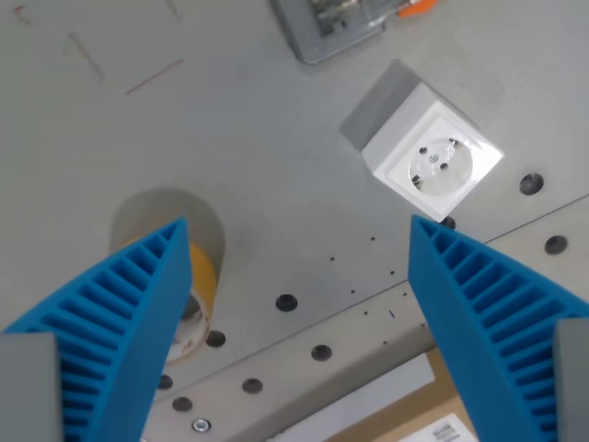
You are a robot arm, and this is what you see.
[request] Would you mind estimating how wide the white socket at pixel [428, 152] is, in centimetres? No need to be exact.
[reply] 7 cm
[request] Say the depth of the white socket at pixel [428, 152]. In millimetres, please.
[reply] 371 mm
